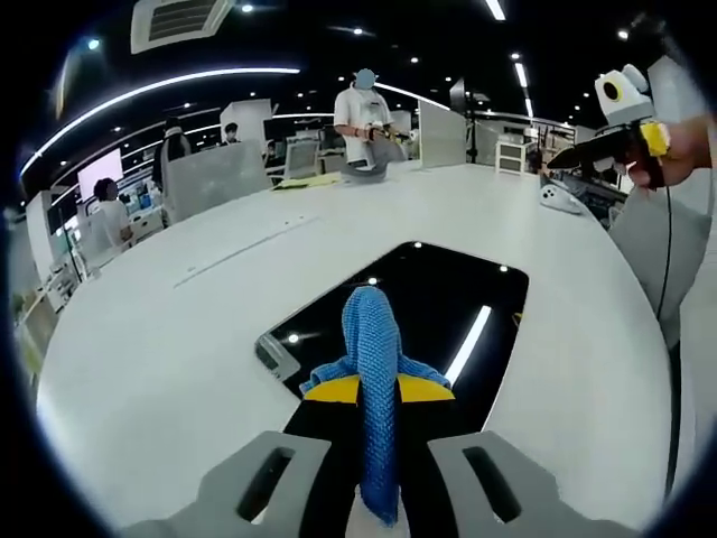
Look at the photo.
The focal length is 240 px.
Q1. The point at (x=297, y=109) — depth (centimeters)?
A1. 496.1 cm

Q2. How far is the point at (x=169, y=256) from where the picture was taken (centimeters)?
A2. 35.9 cm

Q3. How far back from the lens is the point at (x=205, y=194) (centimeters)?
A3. 78.9 cm

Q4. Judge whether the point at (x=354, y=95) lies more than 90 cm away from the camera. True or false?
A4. true

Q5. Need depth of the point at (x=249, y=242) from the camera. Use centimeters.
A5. 35.8 cm

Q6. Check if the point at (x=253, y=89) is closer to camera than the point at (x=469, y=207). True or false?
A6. false

